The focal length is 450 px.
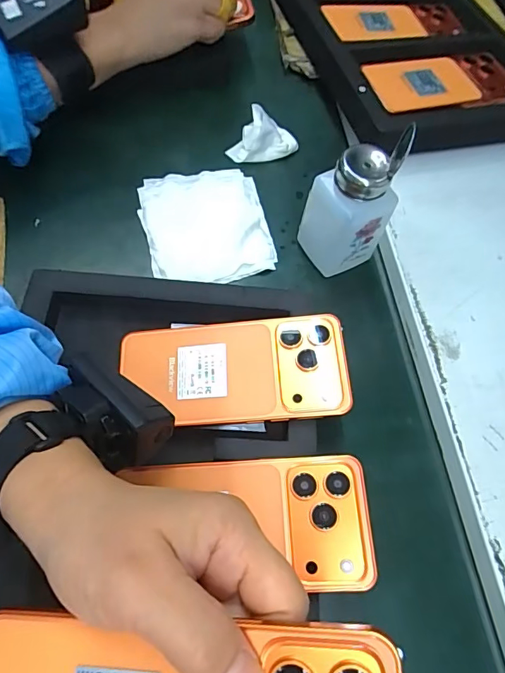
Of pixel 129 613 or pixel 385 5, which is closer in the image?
pixel 129 613

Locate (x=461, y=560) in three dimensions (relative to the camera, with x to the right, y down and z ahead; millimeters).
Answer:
(141, 152, 309)

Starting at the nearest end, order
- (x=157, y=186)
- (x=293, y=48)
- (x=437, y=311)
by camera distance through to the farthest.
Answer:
(x=437, y=311)
(x=157, y=186)
(x=293, y=48)

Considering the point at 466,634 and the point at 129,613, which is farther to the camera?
the point at 466,634

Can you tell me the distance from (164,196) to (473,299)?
0.29m

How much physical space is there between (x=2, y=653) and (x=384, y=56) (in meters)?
0.57

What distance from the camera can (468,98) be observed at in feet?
1.54

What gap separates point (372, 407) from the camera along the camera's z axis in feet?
1.19

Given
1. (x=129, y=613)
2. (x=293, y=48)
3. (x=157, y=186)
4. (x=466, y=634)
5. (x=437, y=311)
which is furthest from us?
(x=293, y=48)

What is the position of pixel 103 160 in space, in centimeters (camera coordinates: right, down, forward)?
(-16.1, -19.0, 48.5)

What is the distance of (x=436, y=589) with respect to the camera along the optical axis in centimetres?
30.4

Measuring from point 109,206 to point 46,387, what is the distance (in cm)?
22.8

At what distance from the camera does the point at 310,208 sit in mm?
375

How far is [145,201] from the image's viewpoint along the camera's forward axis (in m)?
0.42

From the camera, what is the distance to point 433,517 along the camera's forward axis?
0.32 metres

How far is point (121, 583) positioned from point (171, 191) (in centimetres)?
35.0

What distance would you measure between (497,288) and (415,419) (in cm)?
14.1

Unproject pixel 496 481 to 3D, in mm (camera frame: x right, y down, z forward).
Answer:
(170, 101, 320)

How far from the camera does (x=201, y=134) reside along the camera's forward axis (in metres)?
0.49

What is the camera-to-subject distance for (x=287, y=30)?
0.54m

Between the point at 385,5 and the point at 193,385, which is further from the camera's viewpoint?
the point at 385,5

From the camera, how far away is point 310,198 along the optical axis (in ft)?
1.21

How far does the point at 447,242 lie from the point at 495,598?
279 mm
